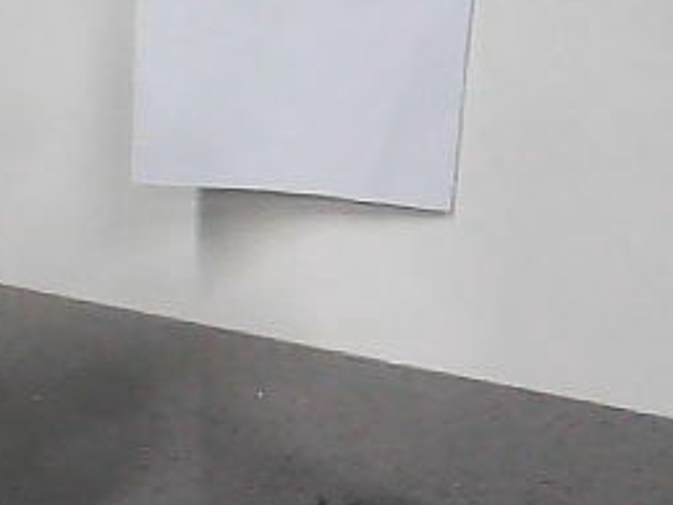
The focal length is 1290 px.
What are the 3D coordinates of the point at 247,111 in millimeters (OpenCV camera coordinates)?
(-56, -92, 837)

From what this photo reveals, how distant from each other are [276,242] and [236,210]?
3.5cm

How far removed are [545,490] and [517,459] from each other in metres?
0.04

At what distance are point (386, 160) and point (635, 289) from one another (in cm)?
17.7

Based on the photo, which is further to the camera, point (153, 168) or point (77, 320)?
point (77, 320)

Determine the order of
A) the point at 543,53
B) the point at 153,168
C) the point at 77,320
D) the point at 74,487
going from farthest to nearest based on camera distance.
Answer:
the point at 77,320 → the point at 153,168 → the point at 543,53 → the point at 74,487

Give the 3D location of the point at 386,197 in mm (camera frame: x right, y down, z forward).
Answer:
(34, -36, 844)

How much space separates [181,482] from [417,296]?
8.96 inches

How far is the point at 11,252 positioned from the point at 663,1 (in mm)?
511

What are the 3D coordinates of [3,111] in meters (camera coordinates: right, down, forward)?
(-0.240, -0.103, 0.948)

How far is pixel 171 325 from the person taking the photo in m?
0.93

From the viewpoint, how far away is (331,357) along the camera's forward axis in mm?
889

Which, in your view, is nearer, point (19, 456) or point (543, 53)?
point (19, 456)

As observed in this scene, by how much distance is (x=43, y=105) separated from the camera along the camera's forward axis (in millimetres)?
934

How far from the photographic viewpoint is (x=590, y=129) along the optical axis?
78.9 centimetres

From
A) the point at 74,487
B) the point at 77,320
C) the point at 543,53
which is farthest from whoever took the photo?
the point at 77,320

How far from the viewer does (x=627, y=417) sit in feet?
2.68

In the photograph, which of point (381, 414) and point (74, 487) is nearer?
point (74, 487)

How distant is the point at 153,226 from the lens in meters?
0.93

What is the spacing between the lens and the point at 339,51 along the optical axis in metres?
0.82

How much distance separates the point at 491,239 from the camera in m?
0.83

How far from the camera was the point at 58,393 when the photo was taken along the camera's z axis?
2.682 feet

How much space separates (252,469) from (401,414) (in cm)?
12.0
